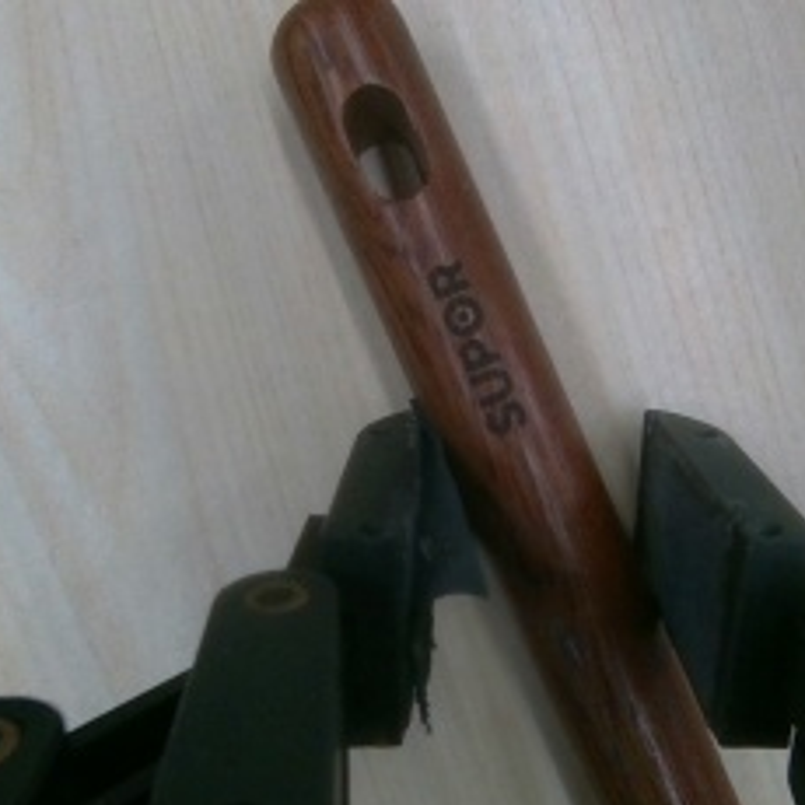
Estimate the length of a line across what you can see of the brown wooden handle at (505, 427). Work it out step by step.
Actual size ≈ 1.4 cm
Endpoints: (450, 451), (566, 401)
Size in pixels = sqrt((566 - 450)^2 + (451 - 401)^2) = 126 px
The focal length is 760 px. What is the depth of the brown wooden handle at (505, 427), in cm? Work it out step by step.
Distance = focal length * actual size / size in pixels = 760 * 1.4 / 126 = 8.4 cm
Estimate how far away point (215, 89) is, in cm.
11.1
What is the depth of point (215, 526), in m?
0.117
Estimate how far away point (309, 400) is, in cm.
11.5
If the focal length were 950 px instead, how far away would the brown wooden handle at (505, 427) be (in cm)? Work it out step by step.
Distance = focal length * actual size / size in pixels = 950 * 1.4 / 126 = 10.6 cm
